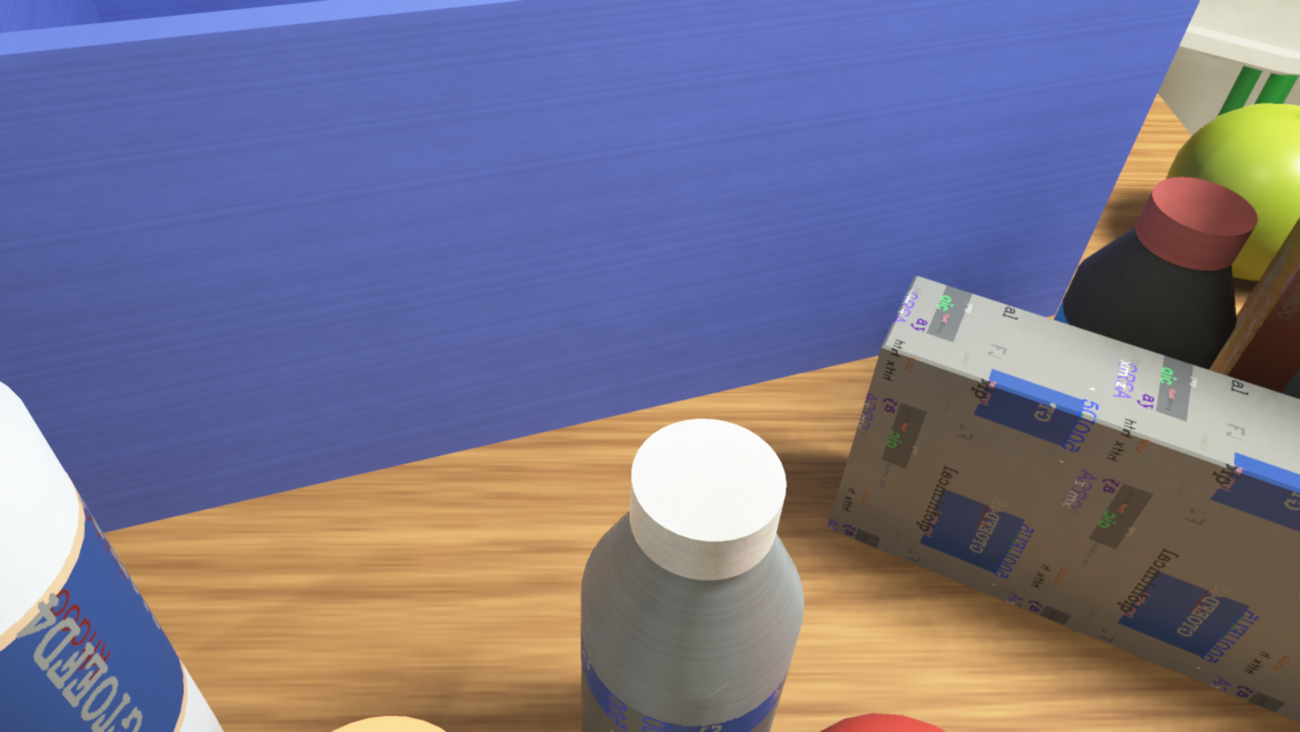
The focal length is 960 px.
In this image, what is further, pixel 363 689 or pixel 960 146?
pixel 960 146

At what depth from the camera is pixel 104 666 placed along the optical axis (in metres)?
0.204

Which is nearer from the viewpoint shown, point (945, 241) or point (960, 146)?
point (960, 146)

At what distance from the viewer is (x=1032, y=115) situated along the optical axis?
33.9cm

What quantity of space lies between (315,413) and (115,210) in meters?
0.096

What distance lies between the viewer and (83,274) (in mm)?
259

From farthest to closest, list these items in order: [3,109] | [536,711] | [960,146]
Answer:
[960,146]
[536,711]
[3,109]

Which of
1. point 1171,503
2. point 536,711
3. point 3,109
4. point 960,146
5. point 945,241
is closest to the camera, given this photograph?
point 3,109

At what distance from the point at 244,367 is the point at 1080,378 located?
25.0 cm

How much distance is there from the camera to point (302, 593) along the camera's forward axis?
31.4cm

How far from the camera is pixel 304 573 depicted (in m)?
0.319

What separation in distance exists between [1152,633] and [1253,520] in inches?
2.41

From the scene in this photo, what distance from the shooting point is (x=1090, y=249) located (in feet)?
1.532

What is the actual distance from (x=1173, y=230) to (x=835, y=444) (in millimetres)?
139

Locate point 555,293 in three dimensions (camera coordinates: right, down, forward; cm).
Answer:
(-3.2, -2.4, 32.1)

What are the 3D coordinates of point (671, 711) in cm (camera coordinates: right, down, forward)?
(0.5, 7.3, 20.2)

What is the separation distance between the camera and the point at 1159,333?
296 millimetres

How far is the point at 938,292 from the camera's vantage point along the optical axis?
0.296 meters

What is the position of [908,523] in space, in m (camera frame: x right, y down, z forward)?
(0.087, 0.053, 0.320)

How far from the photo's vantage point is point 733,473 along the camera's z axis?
0.186m

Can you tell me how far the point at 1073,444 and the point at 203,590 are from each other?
0.274 meters

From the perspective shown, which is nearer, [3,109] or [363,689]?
[3,109]

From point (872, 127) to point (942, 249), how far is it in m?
0.076
